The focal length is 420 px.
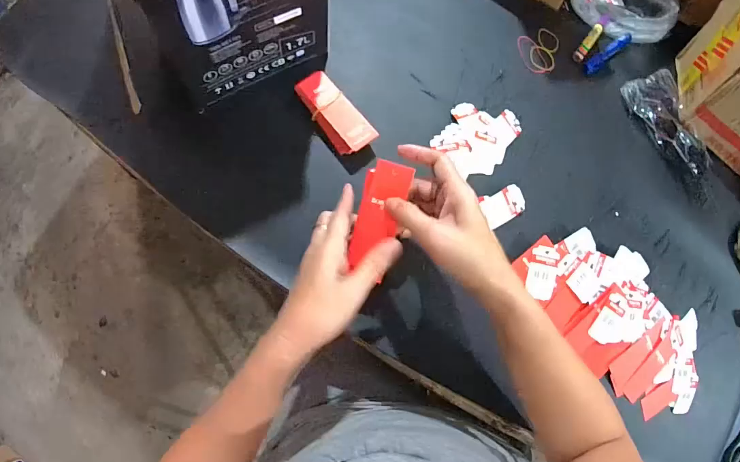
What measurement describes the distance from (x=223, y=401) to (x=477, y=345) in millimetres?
264

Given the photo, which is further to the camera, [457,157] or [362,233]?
[457,157]

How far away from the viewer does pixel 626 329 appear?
420 millimetres

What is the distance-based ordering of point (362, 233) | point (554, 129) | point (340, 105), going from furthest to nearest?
point (554, 129), point (340, 105), point (362, 233)

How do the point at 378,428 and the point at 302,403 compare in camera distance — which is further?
the point at 302,403

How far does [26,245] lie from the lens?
1.10 metres

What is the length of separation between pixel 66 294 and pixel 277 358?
1200mm

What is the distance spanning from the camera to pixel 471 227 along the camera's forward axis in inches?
12.86

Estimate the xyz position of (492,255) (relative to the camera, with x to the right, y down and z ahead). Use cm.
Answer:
(9.7, 2.1, 32.2)

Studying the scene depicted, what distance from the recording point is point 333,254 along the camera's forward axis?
1.120 feet

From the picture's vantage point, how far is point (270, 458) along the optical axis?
1.371ft

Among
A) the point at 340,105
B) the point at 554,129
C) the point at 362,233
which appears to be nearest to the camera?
the point at 362,233

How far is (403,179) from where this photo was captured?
0.37m

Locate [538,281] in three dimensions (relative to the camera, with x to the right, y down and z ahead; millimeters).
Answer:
(186, 59, 434)

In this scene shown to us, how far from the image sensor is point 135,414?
1.01 metres

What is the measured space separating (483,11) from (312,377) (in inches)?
21.74

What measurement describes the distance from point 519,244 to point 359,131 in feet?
0.72

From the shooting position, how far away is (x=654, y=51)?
0.57 m

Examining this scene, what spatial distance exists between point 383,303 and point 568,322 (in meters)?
0.21

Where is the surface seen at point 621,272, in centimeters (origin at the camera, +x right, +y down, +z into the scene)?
(30.3, 5.6, 43.5)

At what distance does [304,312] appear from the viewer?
317 mm

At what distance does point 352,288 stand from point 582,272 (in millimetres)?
274
